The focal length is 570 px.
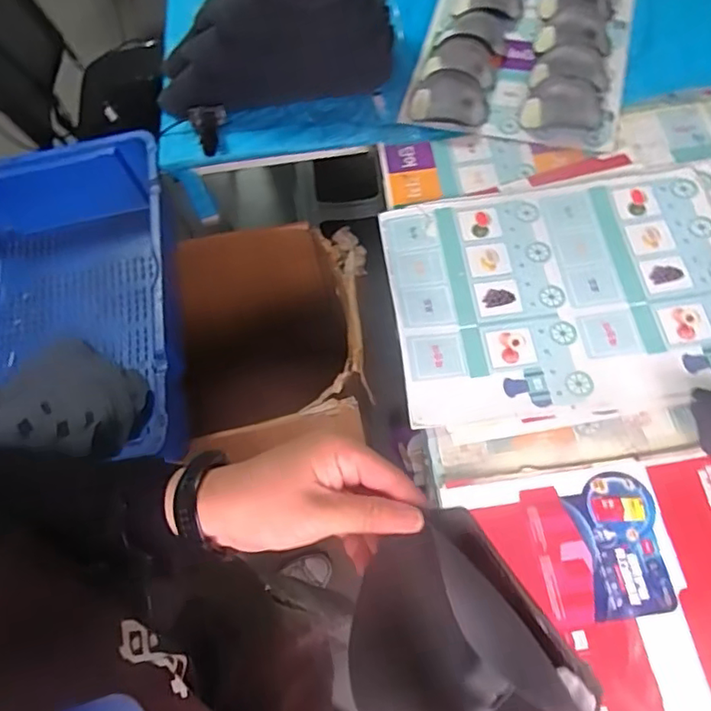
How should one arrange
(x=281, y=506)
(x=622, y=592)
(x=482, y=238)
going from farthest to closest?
(x=482, y=238) → (x=622, y=592) → (x=281, y=506)

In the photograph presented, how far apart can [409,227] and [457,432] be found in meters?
0.364

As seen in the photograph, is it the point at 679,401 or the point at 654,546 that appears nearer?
the point at 654,546

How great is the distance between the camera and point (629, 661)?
674 mm

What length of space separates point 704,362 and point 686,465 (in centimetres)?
16.7

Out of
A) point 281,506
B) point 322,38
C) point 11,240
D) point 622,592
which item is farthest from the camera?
point 11,240

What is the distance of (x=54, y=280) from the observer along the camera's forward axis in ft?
4.003

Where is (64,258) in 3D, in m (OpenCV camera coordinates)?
(-0.656, -0.220, 1.278)

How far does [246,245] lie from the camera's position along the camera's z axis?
1230 millimetres

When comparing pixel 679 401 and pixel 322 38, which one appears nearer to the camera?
pixel 679 401

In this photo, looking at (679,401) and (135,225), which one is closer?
(679,401)

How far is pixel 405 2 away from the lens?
1.273 metres

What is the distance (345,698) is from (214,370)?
0.867 m

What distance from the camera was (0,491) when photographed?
0.376 m

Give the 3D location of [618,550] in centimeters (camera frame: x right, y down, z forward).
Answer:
(33.5, 24.7, 72.0)

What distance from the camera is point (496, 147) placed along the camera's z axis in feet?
3.453

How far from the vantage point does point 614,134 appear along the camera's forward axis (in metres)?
1.026

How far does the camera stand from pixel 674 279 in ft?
2.923

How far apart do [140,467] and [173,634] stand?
0.367 feet

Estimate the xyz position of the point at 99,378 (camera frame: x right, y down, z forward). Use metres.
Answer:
(-0.478, 0.042, 1.060)

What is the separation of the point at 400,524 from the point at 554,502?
0.473m

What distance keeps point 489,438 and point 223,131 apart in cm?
79.2

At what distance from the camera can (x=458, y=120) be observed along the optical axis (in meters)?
1.062
